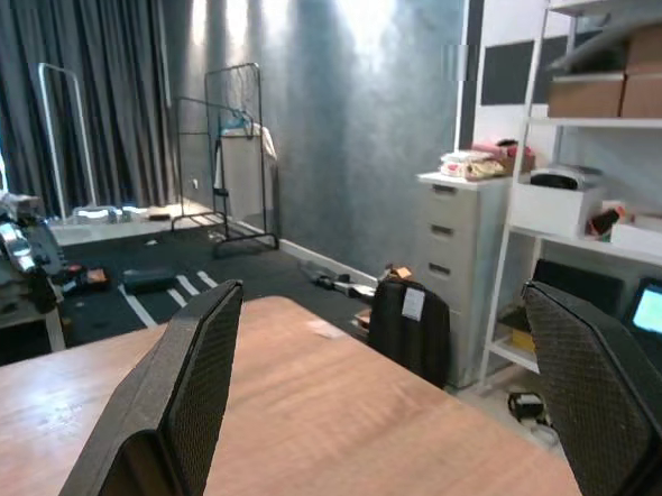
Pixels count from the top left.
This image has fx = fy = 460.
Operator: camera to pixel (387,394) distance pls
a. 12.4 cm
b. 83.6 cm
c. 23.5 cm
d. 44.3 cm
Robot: d
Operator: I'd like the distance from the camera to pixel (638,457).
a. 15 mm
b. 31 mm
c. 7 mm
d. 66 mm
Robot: d
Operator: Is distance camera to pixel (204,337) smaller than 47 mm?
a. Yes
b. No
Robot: b
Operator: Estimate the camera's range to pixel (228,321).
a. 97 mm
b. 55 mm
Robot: a
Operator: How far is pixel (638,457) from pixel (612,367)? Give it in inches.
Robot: 0.5 in
